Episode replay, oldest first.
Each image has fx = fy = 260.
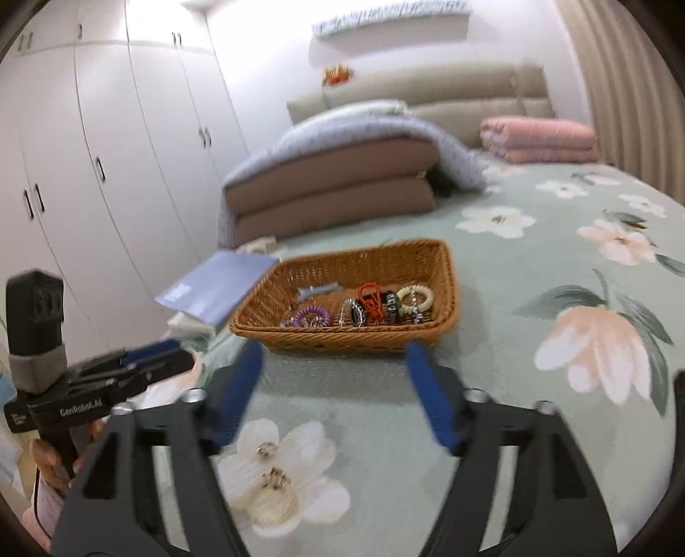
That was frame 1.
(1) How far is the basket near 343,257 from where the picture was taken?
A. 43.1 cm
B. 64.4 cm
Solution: A. 43.1 cm
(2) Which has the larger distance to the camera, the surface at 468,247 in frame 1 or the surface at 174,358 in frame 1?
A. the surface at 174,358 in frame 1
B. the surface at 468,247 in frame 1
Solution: B. the surface at 468,247 in frame 1
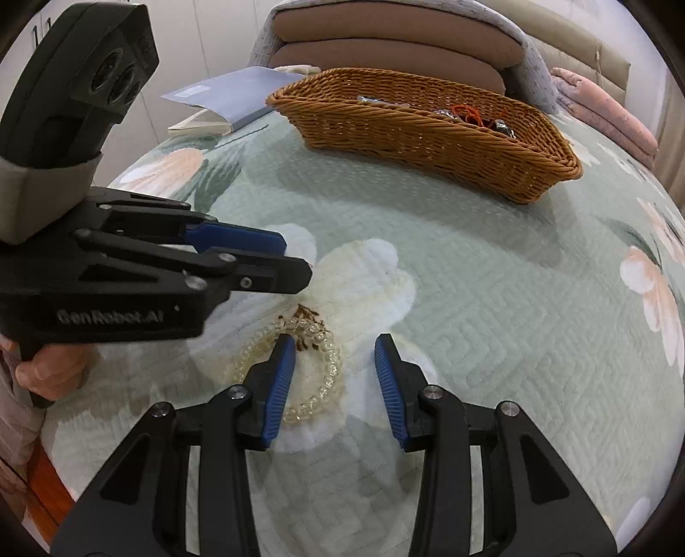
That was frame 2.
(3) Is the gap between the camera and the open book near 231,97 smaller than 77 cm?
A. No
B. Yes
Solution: B. Yes
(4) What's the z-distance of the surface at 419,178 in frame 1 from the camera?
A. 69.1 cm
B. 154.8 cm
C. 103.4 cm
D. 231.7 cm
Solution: A. 69.1 cm
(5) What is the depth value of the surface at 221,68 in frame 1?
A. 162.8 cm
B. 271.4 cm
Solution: A. 162.8 cm
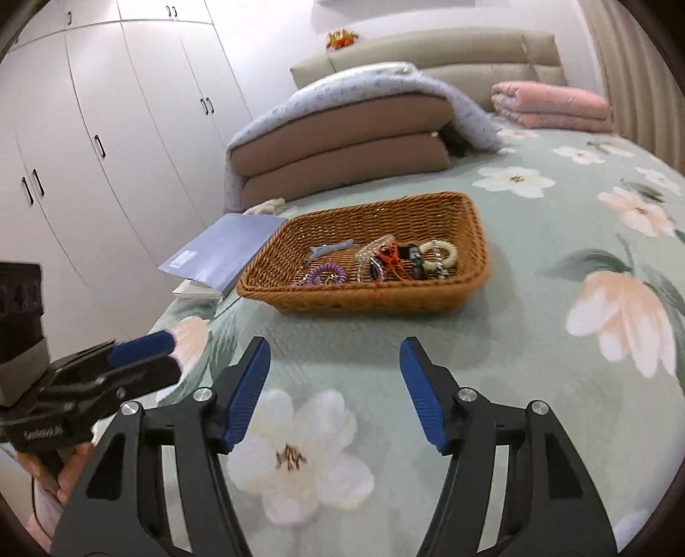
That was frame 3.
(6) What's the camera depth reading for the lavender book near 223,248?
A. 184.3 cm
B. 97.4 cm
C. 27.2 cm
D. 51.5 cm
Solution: D. 51.5 cm
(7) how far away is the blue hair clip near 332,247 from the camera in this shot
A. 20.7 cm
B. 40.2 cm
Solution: B. 40.2 cm
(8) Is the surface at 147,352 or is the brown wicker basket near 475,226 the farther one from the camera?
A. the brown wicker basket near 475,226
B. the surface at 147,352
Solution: A. the brown wicker basket near 475,226
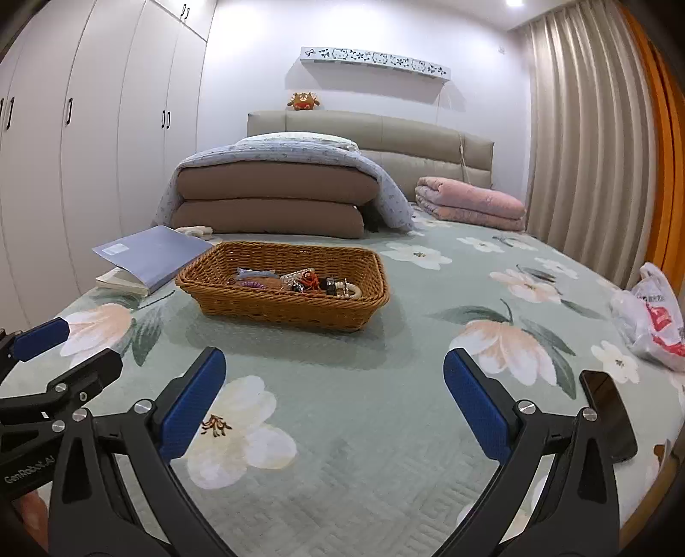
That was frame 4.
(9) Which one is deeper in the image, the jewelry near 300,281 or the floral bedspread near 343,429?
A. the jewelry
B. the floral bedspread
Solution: A. the jewelry
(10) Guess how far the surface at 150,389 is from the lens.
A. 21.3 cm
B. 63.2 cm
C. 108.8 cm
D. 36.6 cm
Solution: A. 21.3 cm
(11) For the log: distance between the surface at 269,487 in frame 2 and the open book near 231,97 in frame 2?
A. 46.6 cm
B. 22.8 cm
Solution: A. 46.6 cm
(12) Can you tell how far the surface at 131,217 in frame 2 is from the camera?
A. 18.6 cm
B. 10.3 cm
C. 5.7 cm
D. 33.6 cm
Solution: B. 10.3 cm
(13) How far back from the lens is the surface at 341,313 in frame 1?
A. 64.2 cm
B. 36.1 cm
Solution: B. 36.1 cm
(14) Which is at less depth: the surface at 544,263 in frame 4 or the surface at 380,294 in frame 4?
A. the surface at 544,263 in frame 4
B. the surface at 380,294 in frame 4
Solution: B. the surface at 380,294 in frame 4
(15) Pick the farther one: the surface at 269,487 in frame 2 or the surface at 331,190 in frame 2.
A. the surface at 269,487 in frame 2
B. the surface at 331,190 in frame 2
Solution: B. the surface at 331,190 in frame 2
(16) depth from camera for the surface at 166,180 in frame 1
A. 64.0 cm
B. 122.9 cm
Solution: B. 122.9 cm
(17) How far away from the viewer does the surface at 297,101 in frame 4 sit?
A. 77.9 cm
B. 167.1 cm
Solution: B. 167.1 cm
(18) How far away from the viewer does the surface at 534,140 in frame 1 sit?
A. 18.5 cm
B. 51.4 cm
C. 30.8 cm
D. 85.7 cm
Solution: D. 85.7 cm
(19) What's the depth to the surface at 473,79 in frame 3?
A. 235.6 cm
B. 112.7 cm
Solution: B. 112.7 cm
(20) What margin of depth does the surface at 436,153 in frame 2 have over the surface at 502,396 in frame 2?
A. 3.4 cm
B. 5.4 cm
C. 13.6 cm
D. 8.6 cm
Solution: D. 8.6 cm
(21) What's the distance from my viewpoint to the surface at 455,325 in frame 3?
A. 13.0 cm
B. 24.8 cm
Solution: B. 24.8 cm
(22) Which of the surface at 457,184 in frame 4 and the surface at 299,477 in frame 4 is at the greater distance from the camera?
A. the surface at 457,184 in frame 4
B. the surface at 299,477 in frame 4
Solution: A. the surface at 457,184 in frame 4
